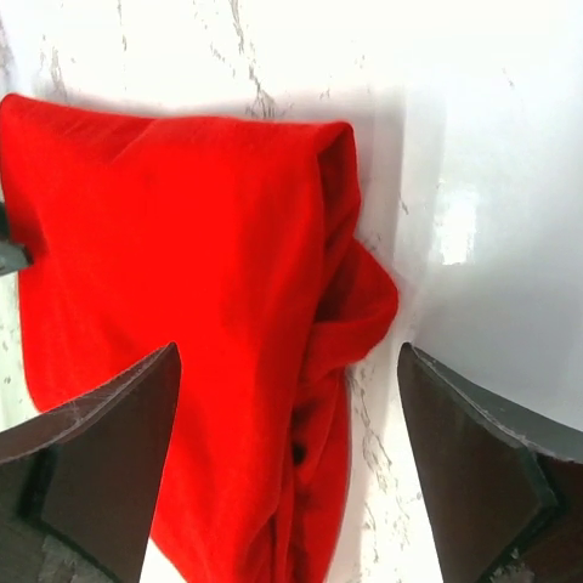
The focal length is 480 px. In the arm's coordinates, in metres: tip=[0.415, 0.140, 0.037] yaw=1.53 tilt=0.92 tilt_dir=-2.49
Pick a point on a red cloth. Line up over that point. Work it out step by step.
Red cloth: pixel (192, 231)
Spot straight below the gripper: (288, 359)
Error right in the picture ≈ -0.044 m
Error up in the picture ≈ 0.038 m
Picture right, in the arm's axes = (cos(yaw), sin(yaw)) = (cos(1.53), sin(1.53)) = (0.041, 0.999)
Picture up, in the arm's axes = (-sin(yaw), cos(yaw)) = (-0.999, 0.041)
Move = error right × picture right + error up × picture up = -0.044 × (0.041, 0.999) + 0.038 × (-0.999, 0.041) = (-0.040, -0.042) m
Target = tip + move = (0.415, 0.140) + (-0.040, -0.042) = (0.375, 0.098) m
Length of the move = √((-0.040)² + (-0.042)²) = 0.058 m
Lined up to begin with (within 0.02 m)? 0.058 ≥ 0.02, so no
